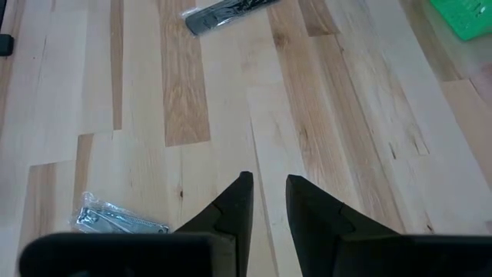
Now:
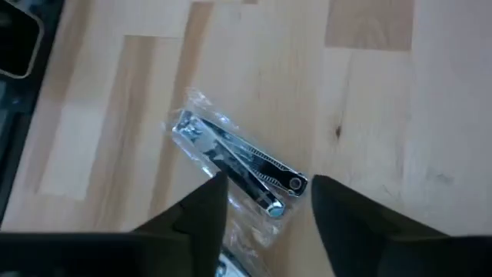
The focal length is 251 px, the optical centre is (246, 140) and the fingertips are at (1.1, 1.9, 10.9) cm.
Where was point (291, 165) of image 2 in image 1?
[157, 222]
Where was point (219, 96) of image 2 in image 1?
[106, 191]
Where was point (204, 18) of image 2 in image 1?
[89, 144]
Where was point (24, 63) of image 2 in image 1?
out of view
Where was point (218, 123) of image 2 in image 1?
[107, 209]
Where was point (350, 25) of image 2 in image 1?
[177, 132]
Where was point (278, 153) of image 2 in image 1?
[148, 216]
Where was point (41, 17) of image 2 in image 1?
out of view
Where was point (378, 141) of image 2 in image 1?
[204, 193]
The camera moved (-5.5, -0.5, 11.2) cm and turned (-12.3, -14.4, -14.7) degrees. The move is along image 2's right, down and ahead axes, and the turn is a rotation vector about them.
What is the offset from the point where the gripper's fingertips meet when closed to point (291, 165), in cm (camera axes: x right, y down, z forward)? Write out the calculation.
Same point in image 1: (157, 222)
Lens distortion: small
With the camera's turn undone = (157, 222) rotated by (12.3, 14.4, 14.7) degrees = (216, 148)
Disparity in x = 216 - 291 = -75 px
Pixels from centre = 216 - 246 = -30 px
Depth = (focal length * move right - pixels from centre * move ahead) / disparity = (251 * (-5.5) - (-30) * 11.2) / (-75) = (-1380.5 - (-336)) / (-75) = -1044.5 / (-75) = 13.9 cm
Right of the camera = (x - centre x) * depth / focal length = (291 - 246) * 13.9 / 251 = 2.5 cm
Down from the camera = (y - centre y) * depth / focal length = (165 - 140) * 13.9 / 251 = 1.4 cm
Offset = (right, down, depth) - fingertips = (2.5, 1.4, 13.9) - (1.1, 1.9, 10.9) = (1.4, -0.5, 3.0) cm
Between the fingers? no
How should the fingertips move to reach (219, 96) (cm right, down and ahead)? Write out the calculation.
Same point in image 1: (106, 191)
Lens distortion: small
With the camera's turn undone = (106, 191) rotated by (12.3, 14.4, 14.7) degrees = (179, 109)
Disparity in x = 179 - 219 = -40 px
Pixels from centre = 179 - 246 = -67 px
Depth = (focal length * move right - pixels from centre * move ahead) / disparity = (251 * (-5.5) - (-67) * 11.2) / (-40) = (-1380.5 - (-750.4)) / (-40) = -630.1 / (-40) = 15.8 cm
Right of the camera = (x - centre x) * depth / focal length = (219 - 246) * 15.8 / 251 = -1.7 cm
Down from the camera = (y - centre y) * depth / focal length = (96 - 140) * 15.8 / 251 = -2.8 cm
Offset = (right, down, depth) - fingertips = (-1.7, -2.8, 15.8) - (1.1, 1.9, 10.9) = (-2.8, -4.7, 4.9) cm
Between the fingers? no
